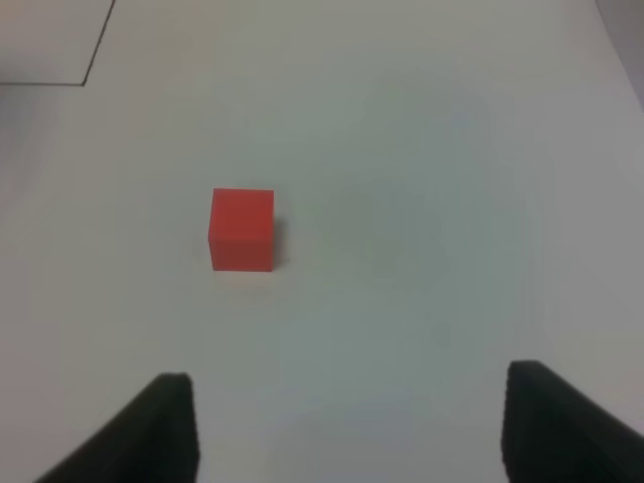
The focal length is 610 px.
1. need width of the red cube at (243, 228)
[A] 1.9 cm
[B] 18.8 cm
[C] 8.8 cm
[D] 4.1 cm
D
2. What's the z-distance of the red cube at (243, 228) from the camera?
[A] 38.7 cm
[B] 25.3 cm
A
